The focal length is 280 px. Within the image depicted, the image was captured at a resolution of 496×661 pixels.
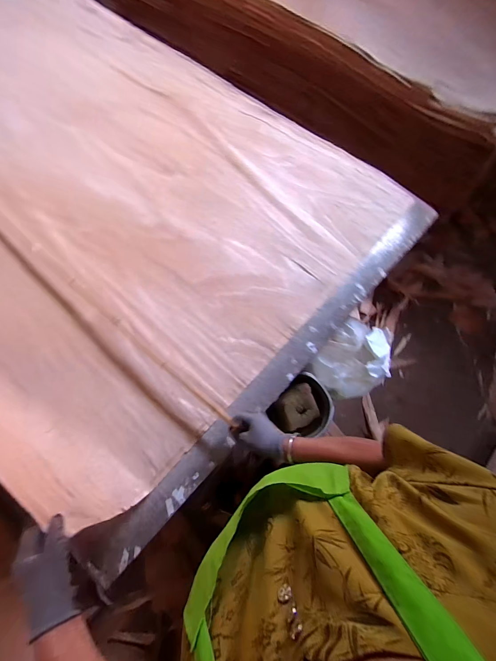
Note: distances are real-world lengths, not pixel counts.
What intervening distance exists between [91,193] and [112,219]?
0.377 feet

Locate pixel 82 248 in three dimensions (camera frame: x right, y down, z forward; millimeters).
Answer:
(-467, -231, 798)

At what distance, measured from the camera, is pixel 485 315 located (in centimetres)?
171.8

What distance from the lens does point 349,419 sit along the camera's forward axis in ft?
4.62

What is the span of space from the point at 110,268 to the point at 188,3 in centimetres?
209.9

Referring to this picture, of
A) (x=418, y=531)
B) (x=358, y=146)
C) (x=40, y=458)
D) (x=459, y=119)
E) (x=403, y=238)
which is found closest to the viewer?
(x=418, y=531)

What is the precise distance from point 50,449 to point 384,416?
140.3 centimetres

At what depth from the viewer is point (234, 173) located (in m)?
0.91

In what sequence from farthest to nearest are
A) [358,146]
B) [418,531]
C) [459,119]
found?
[358,146] → [459,119] → [418,531]

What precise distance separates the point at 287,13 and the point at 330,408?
2062 mm

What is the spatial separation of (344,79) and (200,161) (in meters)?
1.20

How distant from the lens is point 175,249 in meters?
0.82

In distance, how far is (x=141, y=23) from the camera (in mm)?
1950

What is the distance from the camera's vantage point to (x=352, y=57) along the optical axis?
4.719 ft

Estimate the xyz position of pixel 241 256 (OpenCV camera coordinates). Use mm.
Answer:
(-19, -209, 793)

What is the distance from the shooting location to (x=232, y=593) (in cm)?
27.9

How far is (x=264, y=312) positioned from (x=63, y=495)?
0.57 m

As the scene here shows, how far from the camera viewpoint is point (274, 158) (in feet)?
3.04

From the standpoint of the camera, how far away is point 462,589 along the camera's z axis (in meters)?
0.17

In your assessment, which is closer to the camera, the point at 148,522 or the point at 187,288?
the point at 148,522

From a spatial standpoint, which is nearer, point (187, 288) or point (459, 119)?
point (187, 288)

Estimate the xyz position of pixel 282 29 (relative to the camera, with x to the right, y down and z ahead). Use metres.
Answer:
(0.191, -1.671, 1.569)

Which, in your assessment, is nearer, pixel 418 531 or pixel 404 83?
pixel 418 531
